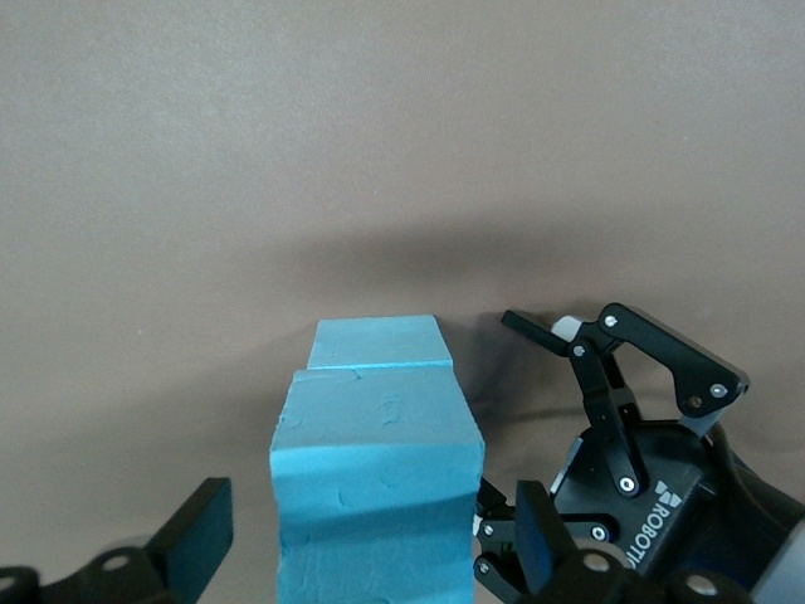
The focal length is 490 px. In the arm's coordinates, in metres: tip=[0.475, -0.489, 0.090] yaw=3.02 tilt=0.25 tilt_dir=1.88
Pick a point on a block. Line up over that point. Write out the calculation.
Block: at (379, 443)
Spot straight below the gripper: (375, 491)
Gap right in the image ≈ 0.001 m
Gap up in the image ≈ 0.034 m
Image right, in the arm's axes = (cos(yaw), sin(yaw)) = (cos(3.02), sin(3.02)) = (-0.993, 0.121)
Image up, in the arm's axes = (-sin(yaw), cos(yaw)) = (-0.121, -0.993)
Move = gap right × image right + gap up × image up = 0.001 × (-0.993, 0.121) + 0.034 × (-0.121, -0.993) = (-0.005, -0.034) m
Target = tip + move = (0.475, -0.489) + (-0.005, -0.034) = (0.470, -0.523) m
Distance to move = √((-0.005)² + (-0.034)²) = 0.034 m
Lined up before the move (within 0.02 m)? 0.034 ≥ 0.02, so no
